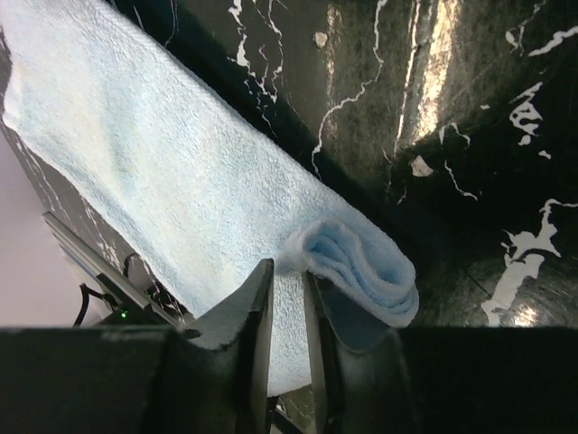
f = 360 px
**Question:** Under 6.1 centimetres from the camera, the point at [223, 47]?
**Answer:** no

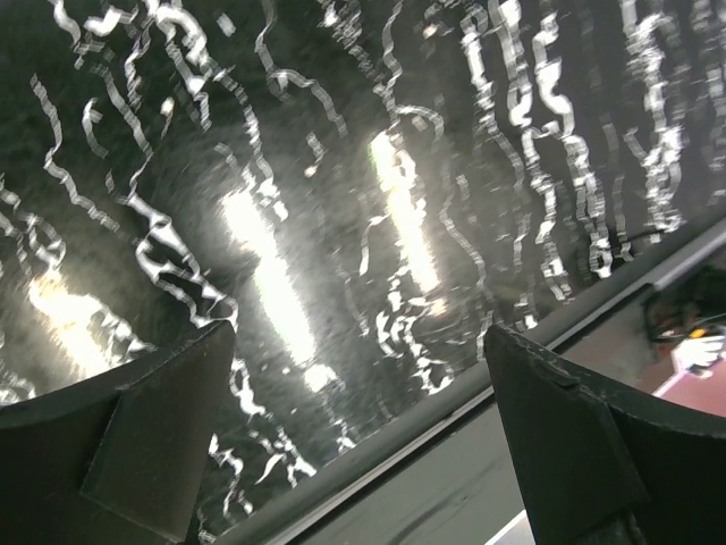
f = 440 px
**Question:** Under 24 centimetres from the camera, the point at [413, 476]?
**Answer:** no

